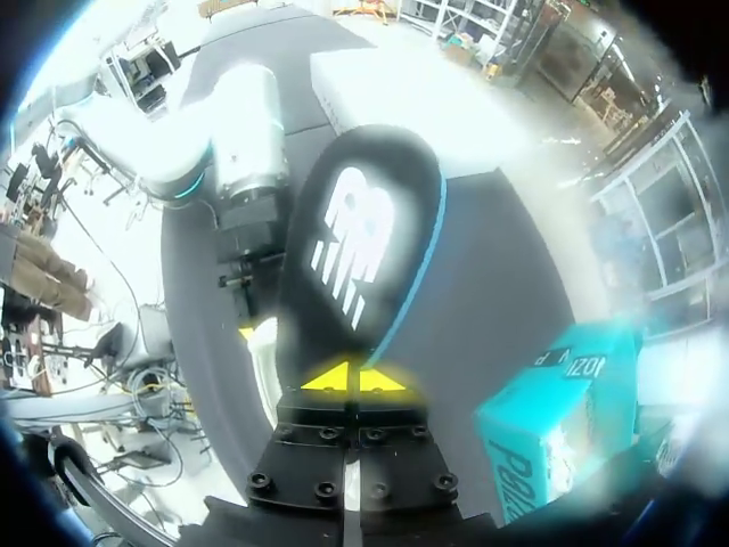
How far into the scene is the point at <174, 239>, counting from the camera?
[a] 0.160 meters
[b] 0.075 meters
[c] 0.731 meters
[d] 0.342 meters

d

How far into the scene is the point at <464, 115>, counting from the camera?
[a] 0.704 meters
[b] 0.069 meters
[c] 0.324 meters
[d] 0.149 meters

c

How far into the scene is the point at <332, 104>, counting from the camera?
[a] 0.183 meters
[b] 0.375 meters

b

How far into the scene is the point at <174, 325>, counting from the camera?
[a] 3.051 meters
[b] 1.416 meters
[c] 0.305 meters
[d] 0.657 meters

c

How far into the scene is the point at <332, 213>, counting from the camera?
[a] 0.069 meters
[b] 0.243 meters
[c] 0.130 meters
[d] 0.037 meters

c

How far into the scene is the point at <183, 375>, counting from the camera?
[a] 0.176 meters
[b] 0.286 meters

b

